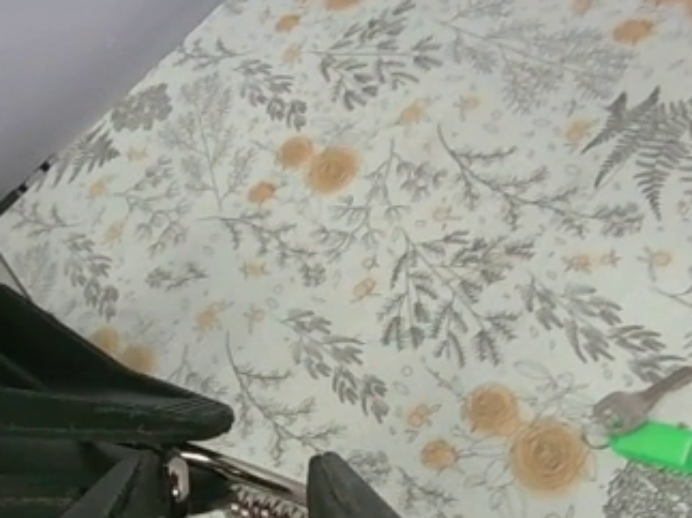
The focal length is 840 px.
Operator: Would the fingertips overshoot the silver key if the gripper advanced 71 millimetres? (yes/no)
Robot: no
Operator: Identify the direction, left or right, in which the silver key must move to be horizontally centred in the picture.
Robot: left
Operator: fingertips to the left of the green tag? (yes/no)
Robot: yes
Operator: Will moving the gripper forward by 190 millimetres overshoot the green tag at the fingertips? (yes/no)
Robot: yes
